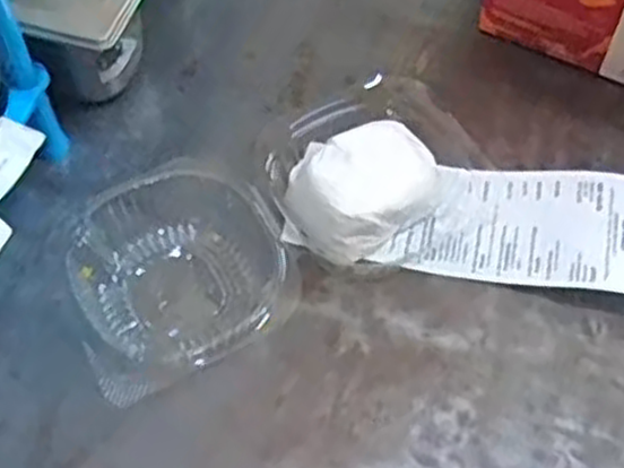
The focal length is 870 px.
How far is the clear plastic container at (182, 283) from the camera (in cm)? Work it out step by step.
Edges: (82, 347), (285, 246)
Real size ~ 13.1 cm
Apparent size = sqrt((285 - 82)**2 + (347 - 246)**2) = 227 px
Depth = focal length * real size / apparent size = 870 * 13.1 / 227 = 50.2 cm
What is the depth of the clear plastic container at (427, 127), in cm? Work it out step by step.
Edges: (263, 191), (451, 114)
Real size ~ 12.4 cm
Apparent size = sqrt((451 - 263)**2 + (191 - 114)**2) = 203 px
Depth = focal length * real size / apparent size = 870 * 12.4 / 203 = 53.1 cm
